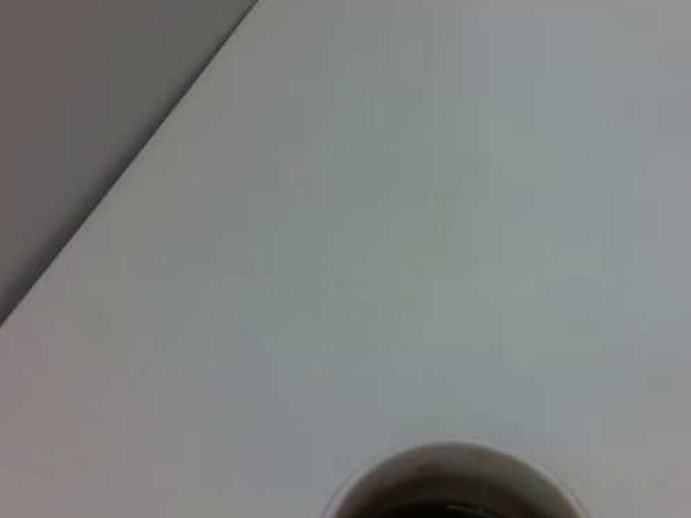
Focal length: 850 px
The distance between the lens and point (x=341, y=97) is 48 cm.
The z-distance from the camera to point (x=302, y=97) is 48 cm.
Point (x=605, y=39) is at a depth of 50 cm.
